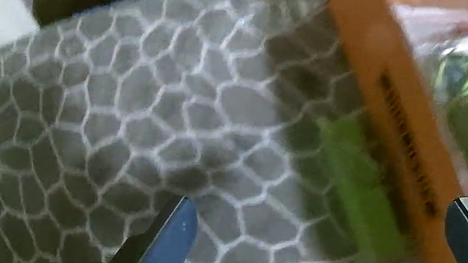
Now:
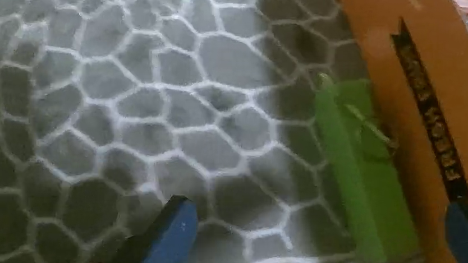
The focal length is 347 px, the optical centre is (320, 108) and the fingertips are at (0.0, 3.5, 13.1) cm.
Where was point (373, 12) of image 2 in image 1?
[363, 51]
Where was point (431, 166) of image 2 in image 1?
[413, 188]
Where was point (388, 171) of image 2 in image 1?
[377, 194]
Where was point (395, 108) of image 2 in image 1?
[386, 135]
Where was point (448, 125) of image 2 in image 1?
[420, 159]
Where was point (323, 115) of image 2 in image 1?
[327, 145]
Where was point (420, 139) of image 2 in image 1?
[404, 166]
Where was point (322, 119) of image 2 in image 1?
[326, 148]
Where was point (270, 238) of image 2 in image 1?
[288, 249]
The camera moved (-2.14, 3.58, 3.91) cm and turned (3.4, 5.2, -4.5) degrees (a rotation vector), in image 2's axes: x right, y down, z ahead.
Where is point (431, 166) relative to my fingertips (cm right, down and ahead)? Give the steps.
Match in image 1: (413, 188)
Lens distortion: small
With the camera's turn undone = (413, 188) rotated by (-3.4, -5.2, 4.5) degrees = (374, 214)
Shift in x = 374 - 431 = -57 px
Pixels from centre = 374 - 320 = 54 px
Depth = (focal length * move right - pixels from centre * move ahead) / shift = (347 * (-2.14) - 54 * 3.91) / (-57) = (-742.58 - 211.14) / (-57) = -953.72 / (-57) = 16.7 cm
Right of the camera ~ 5.6 cm
Down from the camera ~ 2.9 cm
From the fingertips = (right, down, depth) - fingertips = (5.6, 2.9, 16.7) - (0.0, 3.5, 13.1) = (5.6, -0.6, 3.6) cm
Between the fingers? no
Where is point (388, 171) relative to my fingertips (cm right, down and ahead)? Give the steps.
Match in image 1: (377, 194)
Lens distortion: small
With the camera's turn undone = (377, 194) rotated by (-3.4, -5.2, 4.5) degrees = (338, 218)
Shift in x = 338 - 388 = -50 px
Pixels from centre = 338 - 320 = 18 px
Depth = (focal length * move right - pixels from centre * move ahead) / shift = (347 * (-2.14) - 18 * 3.91) / (-50) = (-742.58 - 70.38) / (-50) = -812.96 / (-50) = 16.3 cm
Right of the camera ~ 3.3 cm
Down from the camera ~ 3.1 cm
From the fingertips = (right, down, depth) - fingertips = (3.3, 3.1, 16.3) - (0.0, 3.5, 13.1) = (3.3, -0.4, 3.2) cm
Between the fingers? no
